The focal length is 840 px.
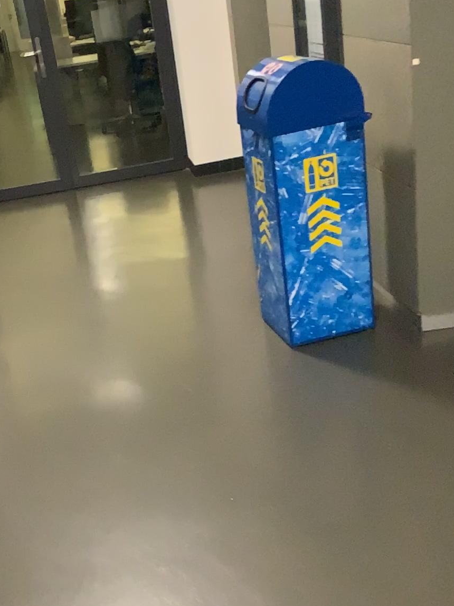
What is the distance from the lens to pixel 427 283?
330 cm

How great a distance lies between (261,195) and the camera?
3.34 metres

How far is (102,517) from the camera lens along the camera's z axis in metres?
2.44

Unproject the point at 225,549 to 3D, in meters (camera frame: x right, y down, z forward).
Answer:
(0.00, 0.66, 2.25)

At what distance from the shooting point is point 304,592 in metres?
2.06

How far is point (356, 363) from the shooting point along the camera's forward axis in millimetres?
3222

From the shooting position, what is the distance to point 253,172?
11.0ft

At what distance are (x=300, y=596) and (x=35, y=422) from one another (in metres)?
1.35

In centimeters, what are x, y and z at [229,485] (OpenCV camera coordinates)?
(1, 55, 253)

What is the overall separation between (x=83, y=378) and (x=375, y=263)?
137cm

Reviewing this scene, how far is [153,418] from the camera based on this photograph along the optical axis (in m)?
2.96

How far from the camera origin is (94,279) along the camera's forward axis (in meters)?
4.44

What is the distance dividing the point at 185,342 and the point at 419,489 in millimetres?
1393

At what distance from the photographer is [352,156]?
3272 millimetres

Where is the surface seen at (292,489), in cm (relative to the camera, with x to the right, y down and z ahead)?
(19, 55, 247)
